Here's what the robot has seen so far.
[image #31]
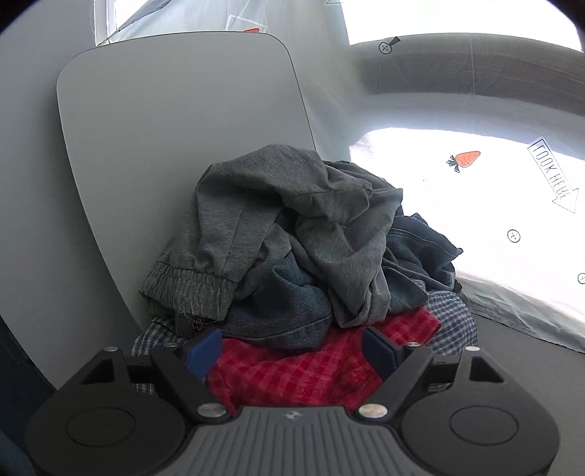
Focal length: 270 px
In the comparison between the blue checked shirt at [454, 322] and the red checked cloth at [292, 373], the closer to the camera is the red checked cloth.
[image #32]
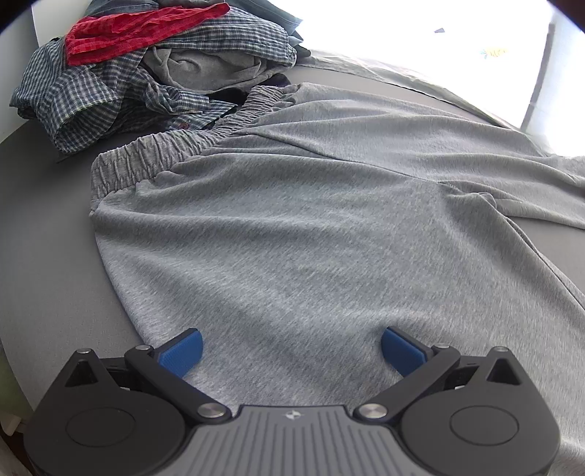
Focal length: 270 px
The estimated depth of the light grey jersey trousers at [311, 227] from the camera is 0.200 metres.
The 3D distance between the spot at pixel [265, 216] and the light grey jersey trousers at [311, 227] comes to 0.039 metres.
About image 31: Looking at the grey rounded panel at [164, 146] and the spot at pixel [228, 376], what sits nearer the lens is the spot at pixel [228, 376].
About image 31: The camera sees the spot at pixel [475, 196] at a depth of 0.455 metres.
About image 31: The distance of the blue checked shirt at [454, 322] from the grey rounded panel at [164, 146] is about 0.440 metres.
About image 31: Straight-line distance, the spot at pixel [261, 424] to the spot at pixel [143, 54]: 0.372 metres.
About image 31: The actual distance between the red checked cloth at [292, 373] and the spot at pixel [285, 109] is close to 0.407 metres.
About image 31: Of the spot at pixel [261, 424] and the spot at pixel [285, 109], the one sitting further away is the spot at pixel [285, 109].
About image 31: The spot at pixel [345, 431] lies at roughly 0.053 metres from the camera.
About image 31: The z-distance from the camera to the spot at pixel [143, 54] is 0.216 metres.
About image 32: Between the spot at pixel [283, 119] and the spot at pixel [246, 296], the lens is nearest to the spot at pixel [246, 296].
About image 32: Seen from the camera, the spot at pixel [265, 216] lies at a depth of 0.214 metres.
